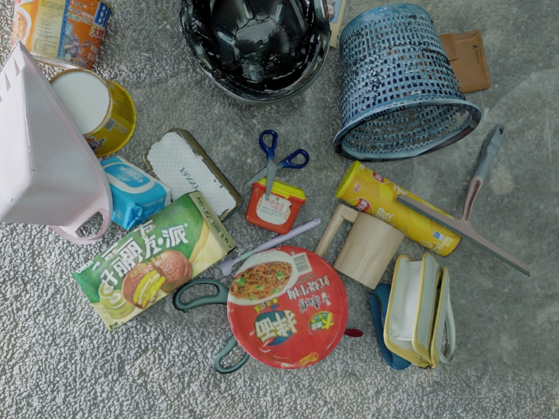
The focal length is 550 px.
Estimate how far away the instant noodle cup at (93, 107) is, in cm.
89.0
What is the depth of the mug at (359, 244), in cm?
92.2
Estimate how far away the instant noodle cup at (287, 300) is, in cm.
89.2
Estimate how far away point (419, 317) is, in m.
0.87
